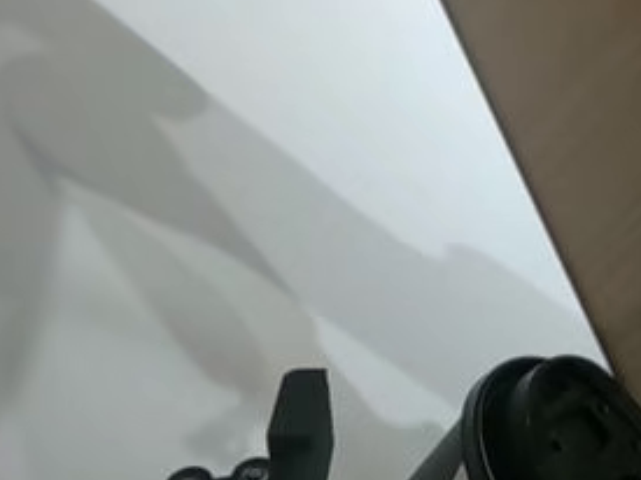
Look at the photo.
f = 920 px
Q: What's the depth of point (x=427, y=17) in this frame? Reply in plain English.
A: Roughly 66.5 cm.
Q: How far back from the lens is point (x=527, y=159)? Reply in plain English.
A: 60.7 cm from the camera.
Q: Please tell me the depth of point (x=595, y=283) as seen from the camera. Reply in plain English.
A: About 54.2 cm.
Q: Tell me how far it is between point (x=595, y=283) and point (x=583, y=336). Reply in plain English.
A: Around 3.5 cm, point to point.
Q: Find out if point (x=131, y=1) is farther than 60 cm from the camera
A: no
Q: What's the distance from my viewpoint to point (x=576, y=194)? Reply in plain English.
A: I'd say 56.4 cm.
Q: point (x=583, y=336) further from lens than point (x=397, y=12)
A: no
Q: Estimate how far point (x=427, y=17) lies from point (x=397, y=12) in the physical scene. Reply in plain English.
A: I'd say 3.0 cm.
